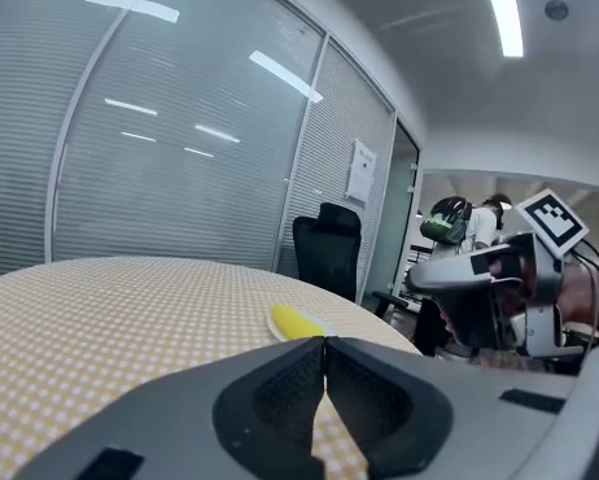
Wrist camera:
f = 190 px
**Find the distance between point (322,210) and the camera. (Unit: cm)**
approximately 102.9 centimeters

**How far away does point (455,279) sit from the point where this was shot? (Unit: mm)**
approximately 143 millimeters

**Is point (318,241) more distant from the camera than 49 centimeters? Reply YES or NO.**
YES

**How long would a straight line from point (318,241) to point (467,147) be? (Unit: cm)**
approximately 253.8 centimeters

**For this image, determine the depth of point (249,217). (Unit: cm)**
approximately 99.2 centimeters

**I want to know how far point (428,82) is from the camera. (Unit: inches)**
approximately 82.9 inches

